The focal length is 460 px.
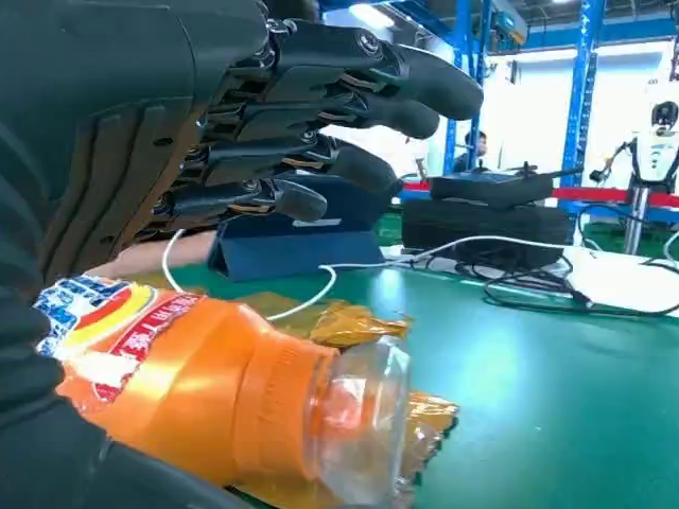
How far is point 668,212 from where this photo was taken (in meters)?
1.944

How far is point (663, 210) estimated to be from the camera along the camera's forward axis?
1.948 meters

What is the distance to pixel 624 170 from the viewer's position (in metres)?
4.237

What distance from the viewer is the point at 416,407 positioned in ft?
0.841

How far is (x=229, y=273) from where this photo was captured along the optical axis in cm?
53.8

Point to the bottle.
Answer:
(222,393)
